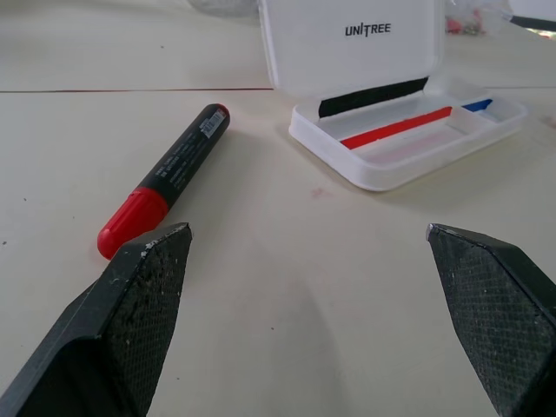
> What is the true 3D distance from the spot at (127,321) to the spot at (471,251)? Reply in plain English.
Estimated: 0.07 metres.
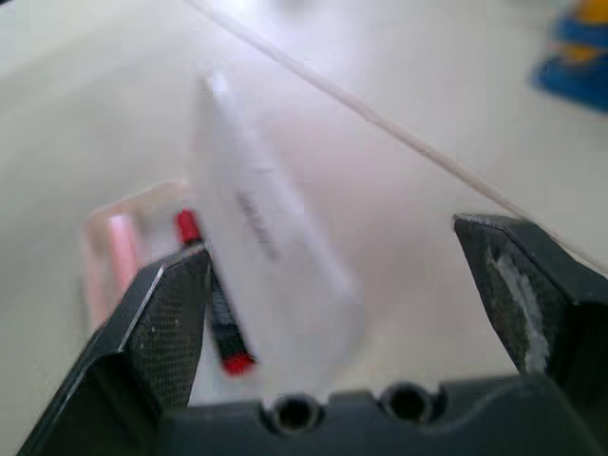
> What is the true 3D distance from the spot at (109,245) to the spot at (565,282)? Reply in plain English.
Estimated: 0.26 metres.
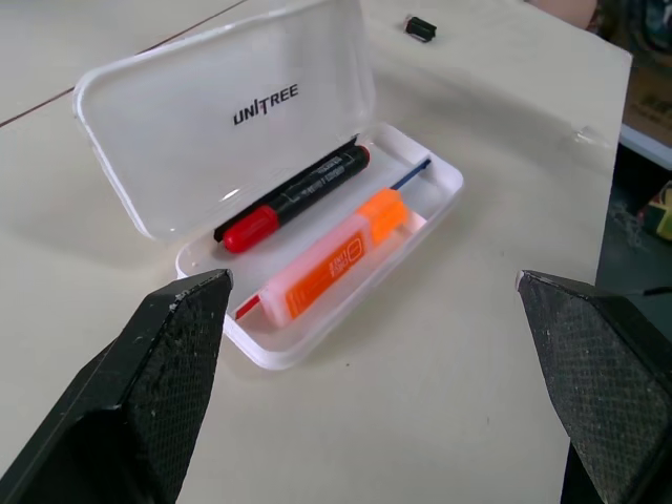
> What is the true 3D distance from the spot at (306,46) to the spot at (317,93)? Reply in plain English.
Estimated: 0.03 metres.
